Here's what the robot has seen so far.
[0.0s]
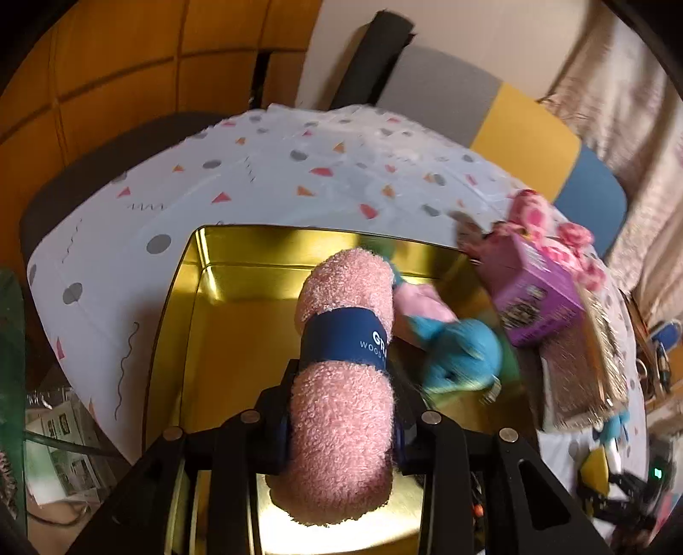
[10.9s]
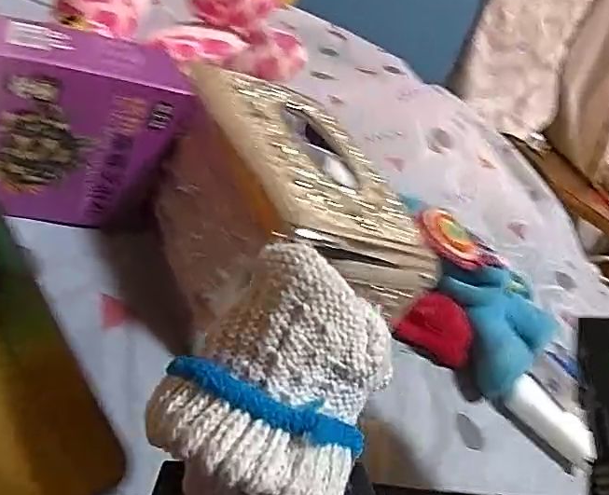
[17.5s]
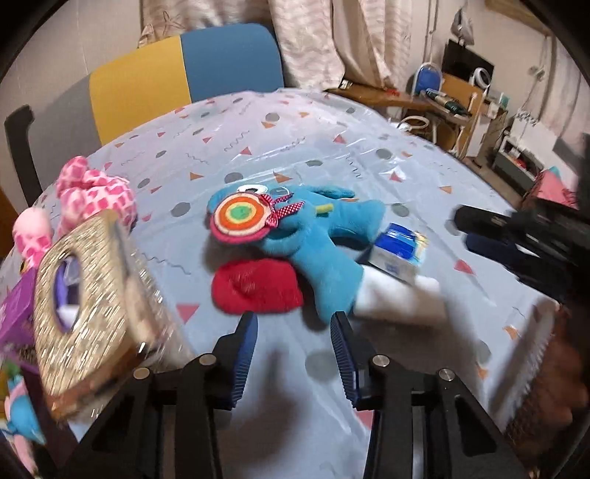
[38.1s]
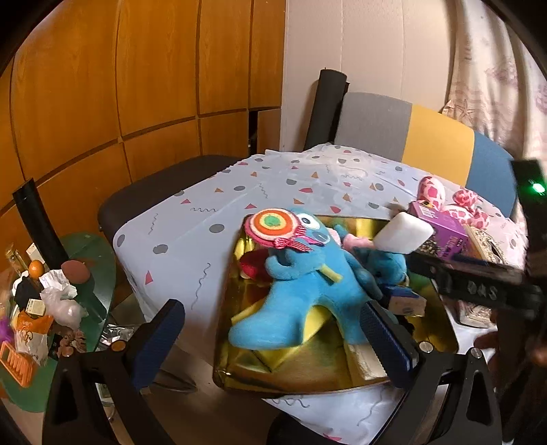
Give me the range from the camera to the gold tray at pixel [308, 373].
roughly 0.197m

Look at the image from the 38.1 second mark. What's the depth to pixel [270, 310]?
roughly 0.180m

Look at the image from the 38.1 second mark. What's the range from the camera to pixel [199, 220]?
roughly 0.426m

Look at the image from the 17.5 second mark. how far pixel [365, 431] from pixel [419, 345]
roughly 0.098m

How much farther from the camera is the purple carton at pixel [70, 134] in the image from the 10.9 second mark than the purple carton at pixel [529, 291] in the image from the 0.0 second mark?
0.085m

